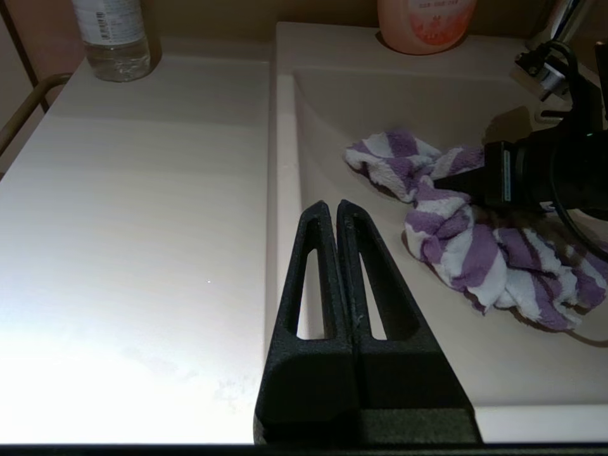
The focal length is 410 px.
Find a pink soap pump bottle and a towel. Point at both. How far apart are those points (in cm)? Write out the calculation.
Pink soap pump bottle: pixel (424, 24), depth ≈ 41.1 cm
Towel: pixel (511, 260), depth ≈ 32.8 cm
Difference in the image plane ≈ 23.6 cm
Depth difference = 41.1 - 32.8 = 8.3 cm
Distance = √(difference in the image plane² + depth difference²) = √(23.6² + 8.3²) = 25.0 cm
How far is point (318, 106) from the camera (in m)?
0.419
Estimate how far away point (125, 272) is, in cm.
30.0
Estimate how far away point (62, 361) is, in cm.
25.4
